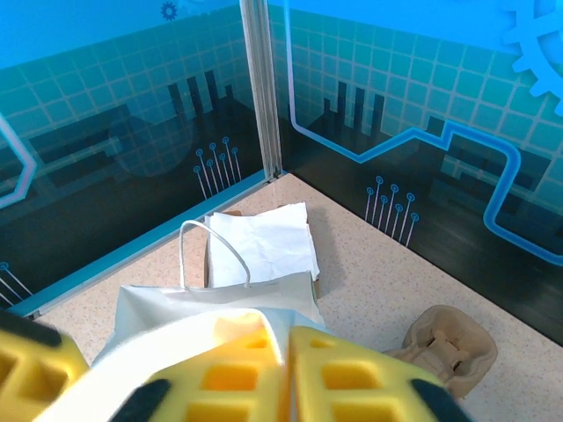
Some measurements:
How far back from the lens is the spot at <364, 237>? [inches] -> 29.6 inches
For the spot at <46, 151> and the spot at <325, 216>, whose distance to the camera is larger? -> The spot at <325, 216>
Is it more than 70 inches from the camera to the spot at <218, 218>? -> No
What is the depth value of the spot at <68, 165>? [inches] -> 25.2 inches
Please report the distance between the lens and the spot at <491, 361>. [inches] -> 18.0 inches
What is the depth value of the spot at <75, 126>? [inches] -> 24.2 inches
